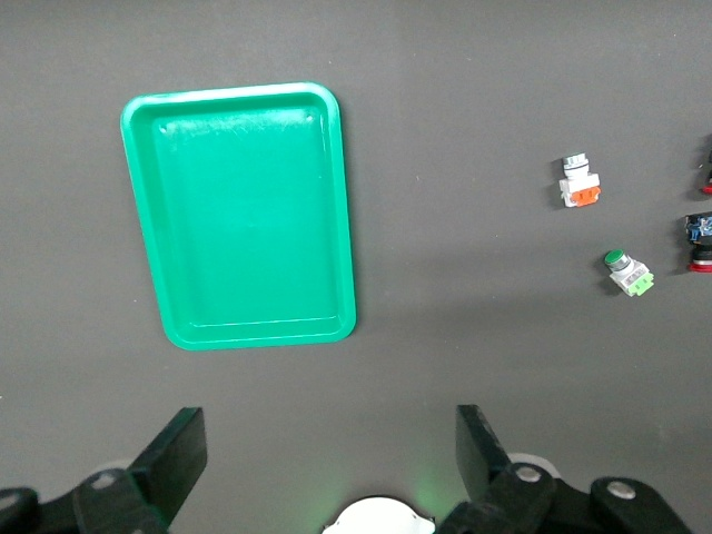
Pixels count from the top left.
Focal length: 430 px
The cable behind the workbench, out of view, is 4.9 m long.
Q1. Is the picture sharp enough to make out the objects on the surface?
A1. Yes, it's reasonably sharp

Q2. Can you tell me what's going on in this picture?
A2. A robot gripper's dark fingers hover over a grey surface holding an empty green tray and a few small button-like parts off to the right.

Q3. Depth-wise, which is further back, the surface at 651,438 or the green tray at 239,216?
A3. the surface at 651,438

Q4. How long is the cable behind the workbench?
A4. 4.9 m

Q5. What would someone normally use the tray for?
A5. Holding or sorting small items

